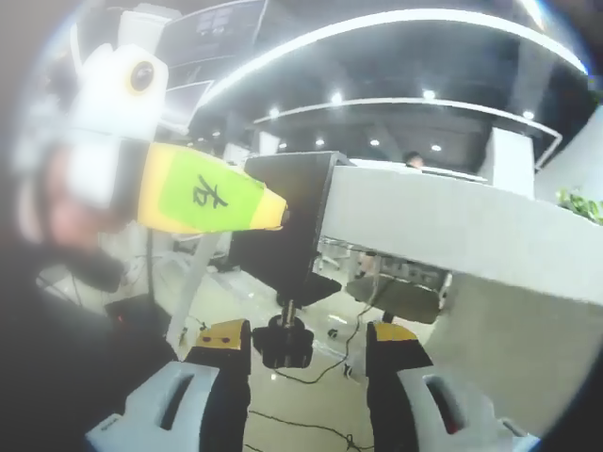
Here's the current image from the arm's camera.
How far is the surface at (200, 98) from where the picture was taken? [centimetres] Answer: 54.9 cm
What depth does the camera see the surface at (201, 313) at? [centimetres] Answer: 100.8 cm
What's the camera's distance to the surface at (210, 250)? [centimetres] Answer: 60.5 cm
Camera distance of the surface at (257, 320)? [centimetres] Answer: 113.0 cm
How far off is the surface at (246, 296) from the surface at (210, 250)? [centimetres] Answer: 94.5 cm
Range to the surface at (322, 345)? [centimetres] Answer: 100.3 cm
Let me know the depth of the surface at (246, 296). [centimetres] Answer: 141.7 cm
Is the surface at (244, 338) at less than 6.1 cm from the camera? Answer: no
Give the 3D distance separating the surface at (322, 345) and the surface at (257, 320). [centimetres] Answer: 43.4 cm
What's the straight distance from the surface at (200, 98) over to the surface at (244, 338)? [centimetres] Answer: 81.1 cm
